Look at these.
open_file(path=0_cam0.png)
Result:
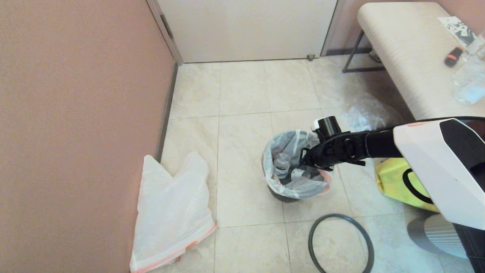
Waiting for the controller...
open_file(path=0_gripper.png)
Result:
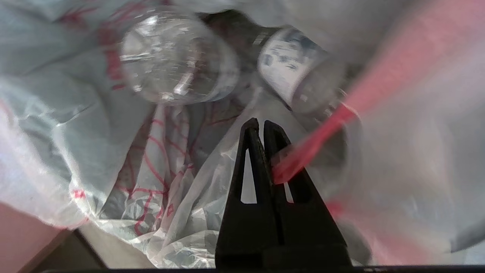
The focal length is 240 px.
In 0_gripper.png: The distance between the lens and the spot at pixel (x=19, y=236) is 22 in.
